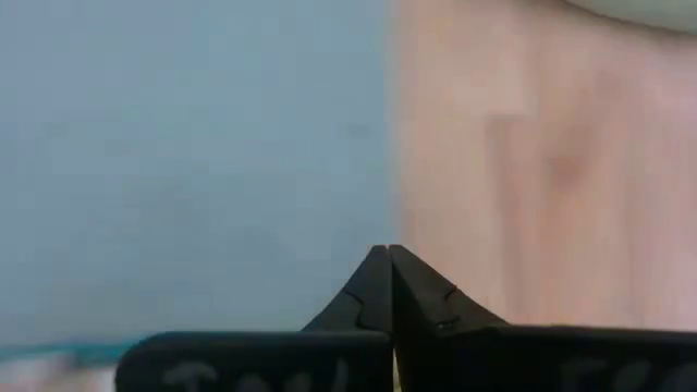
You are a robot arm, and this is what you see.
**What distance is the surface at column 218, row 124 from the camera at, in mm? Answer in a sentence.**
In camera coordinates, the surface at column 218, row 124 has a depth of 140 millimeters.

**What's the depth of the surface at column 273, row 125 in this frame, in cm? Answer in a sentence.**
Along the camera's viewing axis, the surface at column 273, row 125 is 14.4 centimeters out.

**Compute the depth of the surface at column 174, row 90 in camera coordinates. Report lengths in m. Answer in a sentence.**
Along the camera's viewing axis, the surface at column 174, row 90 is 0.137 meters out.

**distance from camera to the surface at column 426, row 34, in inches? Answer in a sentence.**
The distance from the camera to the surface at column 426, row 34 is 6.1 inches.

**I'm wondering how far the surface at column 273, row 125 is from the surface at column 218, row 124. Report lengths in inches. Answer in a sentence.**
The direct distance between the surface at column 218, row 124 and the surface at column 273, row 125 works out to 0.9 inches.

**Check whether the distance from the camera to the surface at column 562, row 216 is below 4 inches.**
no

